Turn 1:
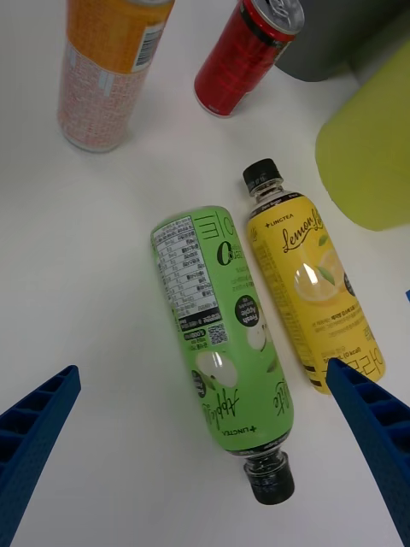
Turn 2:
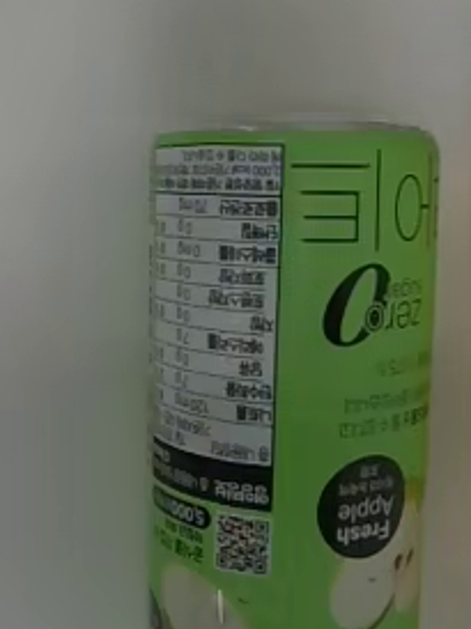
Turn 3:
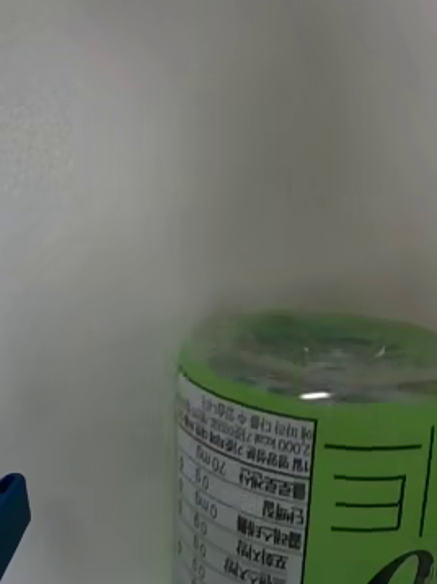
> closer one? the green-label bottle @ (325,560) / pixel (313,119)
The green-label bottle @ (325,560) sits closer.
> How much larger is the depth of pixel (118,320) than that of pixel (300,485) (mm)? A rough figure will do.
50 millimetres.
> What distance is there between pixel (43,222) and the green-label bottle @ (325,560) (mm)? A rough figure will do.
Best guess: 91 millimetres.
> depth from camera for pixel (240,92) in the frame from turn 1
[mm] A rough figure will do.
307 millimetres.
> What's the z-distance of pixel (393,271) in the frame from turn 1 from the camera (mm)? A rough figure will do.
Its depth is about 405 millimetres.
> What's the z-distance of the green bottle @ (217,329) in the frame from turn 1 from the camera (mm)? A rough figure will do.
About 217 millimetres.
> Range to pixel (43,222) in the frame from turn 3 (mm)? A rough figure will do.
Depth: 144 millimetres.
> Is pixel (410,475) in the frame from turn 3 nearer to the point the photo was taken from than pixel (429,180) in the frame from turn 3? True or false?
true
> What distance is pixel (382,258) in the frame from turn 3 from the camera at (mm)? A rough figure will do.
Roughly 159 millimetres from the viewpoint.
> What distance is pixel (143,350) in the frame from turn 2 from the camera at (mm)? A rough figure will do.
It's roughly 232 millimetres from the lens.
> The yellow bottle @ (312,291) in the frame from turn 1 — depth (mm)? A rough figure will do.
Around 265 millimetres.
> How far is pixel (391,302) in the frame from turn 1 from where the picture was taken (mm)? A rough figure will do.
Somewhere near 390 millimetres.
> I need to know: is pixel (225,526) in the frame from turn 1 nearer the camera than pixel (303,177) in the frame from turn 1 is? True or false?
true
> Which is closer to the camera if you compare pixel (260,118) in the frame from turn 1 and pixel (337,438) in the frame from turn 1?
Looks like pixel (337,438) in the frame from turn 1.
